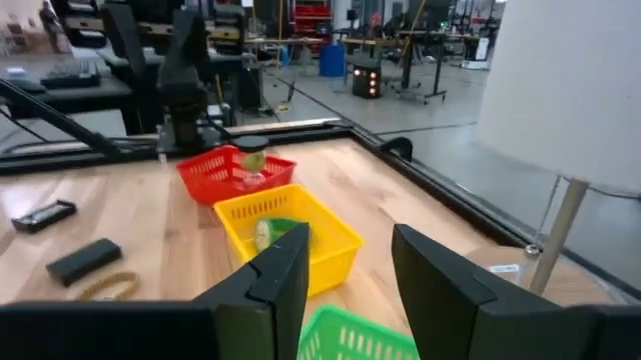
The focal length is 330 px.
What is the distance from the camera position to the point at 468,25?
422.8cm

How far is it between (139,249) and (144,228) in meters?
0.049

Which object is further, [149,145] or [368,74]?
[368,74]

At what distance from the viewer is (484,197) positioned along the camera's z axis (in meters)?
2.214

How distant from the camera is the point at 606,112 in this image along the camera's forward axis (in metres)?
0.168

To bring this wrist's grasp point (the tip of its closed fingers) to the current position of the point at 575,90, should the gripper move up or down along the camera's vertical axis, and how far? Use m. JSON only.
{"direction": "up", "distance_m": 0.069}

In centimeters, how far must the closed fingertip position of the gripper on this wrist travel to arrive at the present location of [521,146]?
15.8

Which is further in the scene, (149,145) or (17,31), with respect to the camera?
(17,31)

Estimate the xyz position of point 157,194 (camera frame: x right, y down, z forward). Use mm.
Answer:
(-263, 19, 521)

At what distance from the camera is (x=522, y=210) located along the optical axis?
2.065m

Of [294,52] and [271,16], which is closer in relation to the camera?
[271,16]

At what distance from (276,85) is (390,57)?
1776 millimetres

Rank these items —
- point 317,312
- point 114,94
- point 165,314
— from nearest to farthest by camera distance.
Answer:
point 165,314, point 317,312, point 114,94

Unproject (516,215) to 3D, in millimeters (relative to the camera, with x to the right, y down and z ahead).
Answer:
(1217, 204, 2014)

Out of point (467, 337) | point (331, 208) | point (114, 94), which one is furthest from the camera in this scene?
point (114, 94)

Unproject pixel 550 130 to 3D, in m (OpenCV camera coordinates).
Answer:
(0.136, -0.031, 0.191)

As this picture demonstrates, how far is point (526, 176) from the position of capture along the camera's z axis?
8.248 feet

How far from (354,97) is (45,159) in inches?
168.33

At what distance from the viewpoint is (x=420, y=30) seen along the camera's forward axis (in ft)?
12.333

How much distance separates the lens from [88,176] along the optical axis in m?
0.579

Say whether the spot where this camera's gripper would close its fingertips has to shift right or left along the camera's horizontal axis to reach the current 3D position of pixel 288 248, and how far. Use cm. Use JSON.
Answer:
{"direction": "left", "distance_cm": 1.9}

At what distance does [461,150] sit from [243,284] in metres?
3.217

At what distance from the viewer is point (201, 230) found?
17.10 inches

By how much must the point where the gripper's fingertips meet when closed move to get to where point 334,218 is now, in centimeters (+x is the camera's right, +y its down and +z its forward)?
(0.4, 2.1, 25.0)

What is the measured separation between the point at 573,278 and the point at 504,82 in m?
0.220

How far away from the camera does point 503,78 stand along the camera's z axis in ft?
0.696
